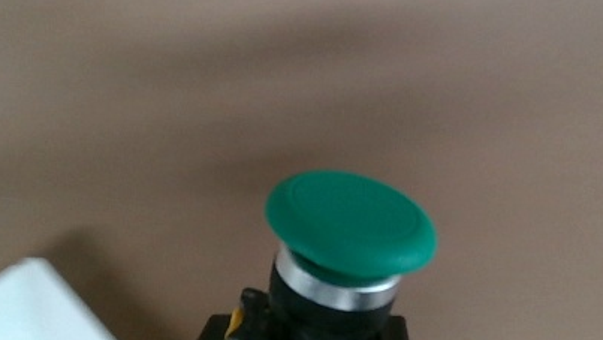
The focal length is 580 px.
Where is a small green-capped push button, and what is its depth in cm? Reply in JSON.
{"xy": [349, 223], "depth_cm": 12.8}
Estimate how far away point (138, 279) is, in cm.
42.0
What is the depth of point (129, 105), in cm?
38.2
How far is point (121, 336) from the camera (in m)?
0.435
